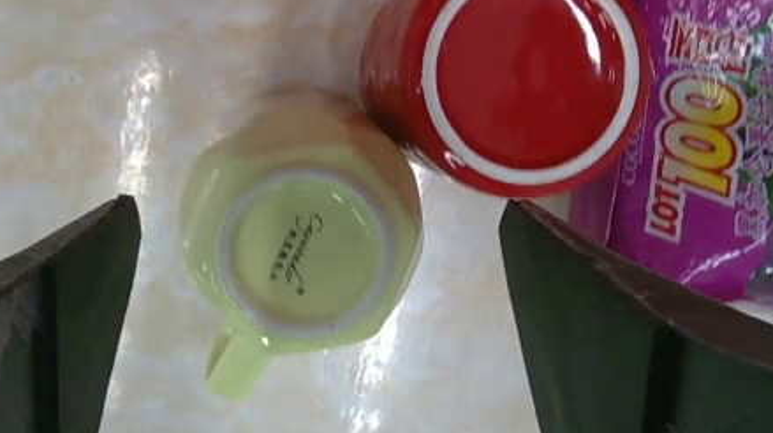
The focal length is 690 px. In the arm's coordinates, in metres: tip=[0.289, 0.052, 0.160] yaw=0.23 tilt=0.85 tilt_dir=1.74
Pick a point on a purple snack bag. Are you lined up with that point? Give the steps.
Purple snack bag: at (763, 131)
Spot straight below the gripper: (312, 190)
Error right in the image ≈ 0.161 m
Error up in the image ≈ 0.015 m
Image right, in the arm's axes = (cos(yaw), sin(yaw)) = (cos(0.23), sin(0.23)) = (0.974, 0.228)
Image up, in the arm's axes = (-sin(yaw), cos(yaw)) = (-0.228, 0.974)
Move = error right × image right + error up × image up = 0.161 × (0.974, 0.228) + 0.015 × (-0.228, 0.974) = (0.153, 0.051) m
New position = tip + move = (0.289, 0.052) + (0.153, 0.051) = (0.442, 0.103) m
Distance to move = √(0.153² + 0.051²) = 0.161 m
Lined up (within 0.02 m)? 0.161 ≥ 0.02, so no
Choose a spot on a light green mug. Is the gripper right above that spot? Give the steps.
Light green mug: at (300, 240)
Spot straight below the gripper: (312, 190)
Error right in the image ≈ -0.003 m
Error up in the image ≈ -0.014 m
Image right, in the arm's axes = (cos(yaw), sin(yaw)) = (cos(0.23), sin(0.23)) = (0.974, 0.228)
Image up, in the arm's axes = (-sin(yaw), cos(yaw)) = (-0.228, 0.974)
Move = error right × image right + error up × image up = -0.003 × (0.974, 0.228) + (-0.014) × (-0.228, 0.974) = (0.000, -0.014) m
New position = tip + move = (0.289, 0.052) + (0.000, -0.014) = (0.289, 0.038) m
Distance to move = √(0.000² + (-0.014)²) = 0.014 m
Lined up (within 0.02 m)? 0.014 < 0.02, so yes
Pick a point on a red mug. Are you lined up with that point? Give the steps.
Red mug: at (513, 66)
Spot straight below the gripper: (312, 190)
Error right in the image ≈ 0.064 m
Error up in the image ≈ 0.035 m
Image right, in the arm's axes = (cos(yaw), sin(yaw)) = (cos(0.23), sin(0.23)) = (0.974, 0.228)
Image up, in the arm's axes = (-sin(yaw), cos(yaw)) = (-0.228, 0.974)
Move = error right × image right + error up × image up = 0.064 × (0.974, 0.228) + 0.035 × (-0.228, 0.974) = (0.054, 0.049) m
New position = tip + move = (0.289, 0.052) + (0.054, 0.049) = (0.343, 0.101) m
Distance to move = √(0.054² + 0.049²) = 0.073 m
Lined up (within 0.02 m)? 0.073 ≥ 0.02, so no
